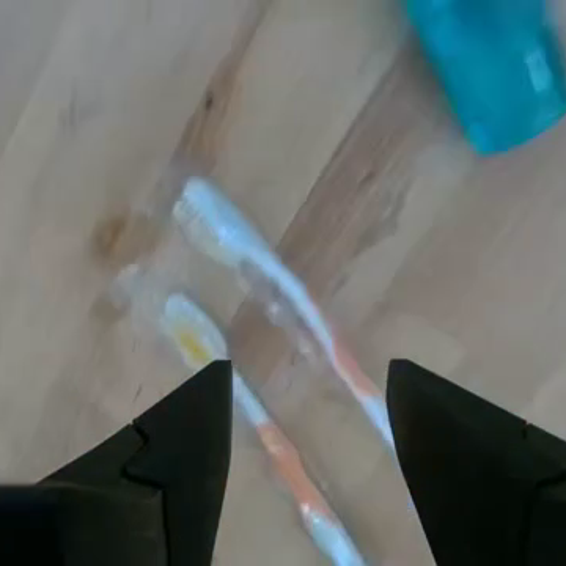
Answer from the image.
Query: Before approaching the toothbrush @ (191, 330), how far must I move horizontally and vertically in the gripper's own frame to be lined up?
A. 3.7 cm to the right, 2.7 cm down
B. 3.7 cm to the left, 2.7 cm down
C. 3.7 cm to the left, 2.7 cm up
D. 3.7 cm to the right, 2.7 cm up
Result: B
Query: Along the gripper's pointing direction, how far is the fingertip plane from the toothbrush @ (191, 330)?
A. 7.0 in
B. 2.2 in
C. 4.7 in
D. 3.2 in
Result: D
